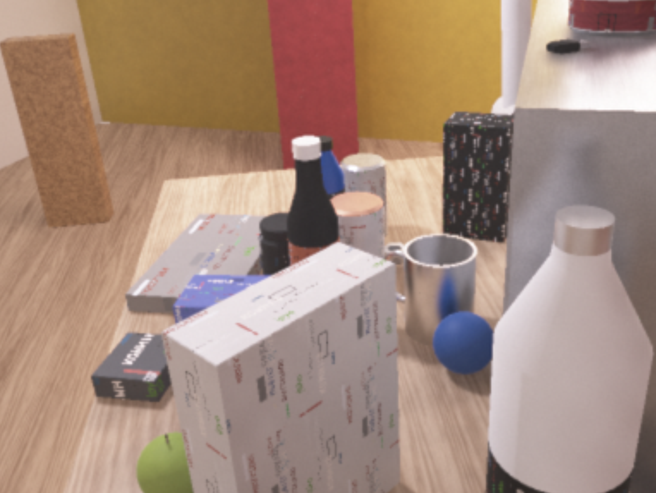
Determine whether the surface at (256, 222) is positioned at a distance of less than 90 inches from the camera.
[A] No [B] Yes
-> [B] Yes
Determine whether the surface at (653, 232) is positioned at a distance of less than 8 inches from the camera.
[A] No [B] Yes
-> [A] No
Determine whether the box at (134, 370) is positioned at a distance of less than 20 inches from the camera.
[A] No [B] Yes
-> [A] No
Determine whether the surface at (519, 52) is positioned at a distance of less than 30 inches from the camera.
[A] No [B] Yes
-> [A] No
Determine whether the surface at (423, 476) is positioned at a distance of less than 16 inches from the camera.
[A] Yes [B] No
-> [B] No
